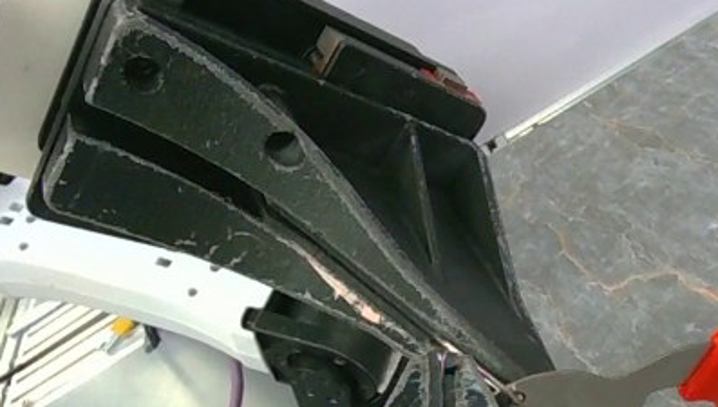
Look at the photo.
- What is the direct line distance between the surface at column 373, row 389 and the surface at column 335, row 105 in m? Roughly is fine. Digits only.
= 0.25
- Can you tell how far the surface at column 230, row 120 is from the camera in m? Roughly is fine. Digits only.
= 0.18
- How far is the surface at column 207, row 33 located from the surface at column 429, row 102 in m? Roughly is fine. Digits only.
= 0.06
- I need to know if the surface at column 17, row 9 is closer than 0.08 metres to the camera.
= No.
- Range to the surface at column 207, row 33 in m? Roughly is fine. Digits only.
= 0.18
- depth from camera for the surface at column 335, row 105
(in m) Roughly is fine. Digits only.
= 0.20
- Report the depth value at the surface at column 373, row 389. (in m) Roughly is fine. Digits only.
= 0.42
